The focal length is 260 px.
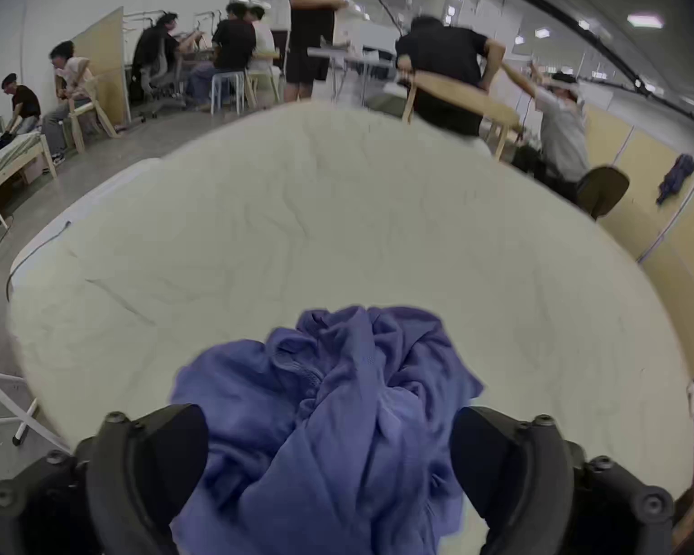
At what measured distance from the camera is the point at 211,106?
1.998 metres

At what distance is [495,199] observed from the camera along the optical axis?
51.9cm

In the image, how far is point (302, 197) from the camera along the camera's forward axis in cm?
35.1

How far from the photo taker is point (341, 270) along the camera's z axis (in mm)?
274

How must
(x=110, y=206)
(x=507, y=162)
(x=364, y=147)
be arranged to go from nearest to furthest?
(x=110, y=206) → (x=364, y=147) → (x=507, y=162)

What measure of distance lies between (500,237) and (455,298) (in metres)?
0.212

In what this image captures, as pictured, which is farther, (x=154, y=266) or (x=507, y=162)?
(x=507, y=162)

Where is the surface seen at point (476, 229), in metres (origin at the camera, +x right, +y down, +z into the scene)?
(0.221, -0.082, 0.399)

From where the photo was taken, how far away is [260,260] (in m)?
0.262

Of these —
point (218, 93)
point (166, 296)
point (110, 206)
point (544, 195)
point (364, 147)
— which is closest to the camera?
point (166, 296)

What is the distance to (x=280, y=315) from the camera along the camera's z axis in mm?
224

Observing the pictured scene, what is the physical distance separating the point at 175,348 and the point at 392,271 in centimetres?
23.4

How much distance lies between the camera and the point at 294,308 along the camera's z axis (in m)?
0.233

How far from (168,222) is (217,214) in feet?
0.217

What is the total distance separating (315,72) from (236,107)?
1203 mm

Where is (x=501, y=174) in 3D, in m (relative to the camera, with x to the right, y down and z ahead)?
(0.506, -0.336, 0.703)

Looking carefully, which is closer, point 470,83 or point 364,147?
point 364,147

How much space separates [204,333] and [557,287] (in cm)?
51.3

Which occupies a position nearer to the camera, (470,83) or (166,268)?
(166,268)

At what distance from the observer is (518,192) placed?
0.624 metres

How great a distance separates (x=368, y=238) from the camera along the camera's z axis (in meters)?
0.318

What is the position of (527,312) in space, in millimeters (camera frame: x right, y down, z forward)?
(246, 45, 295)

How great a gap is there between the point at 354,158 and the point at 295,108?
1.324 ft
